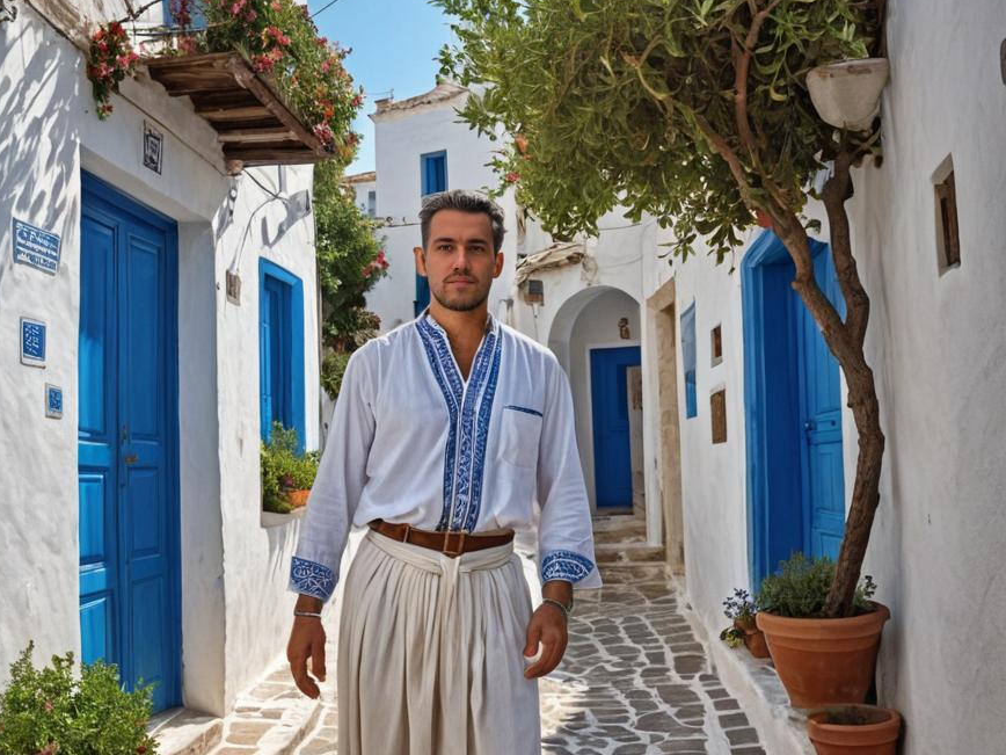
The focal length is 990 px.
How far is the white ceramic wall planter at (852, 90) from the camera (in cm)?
323.4
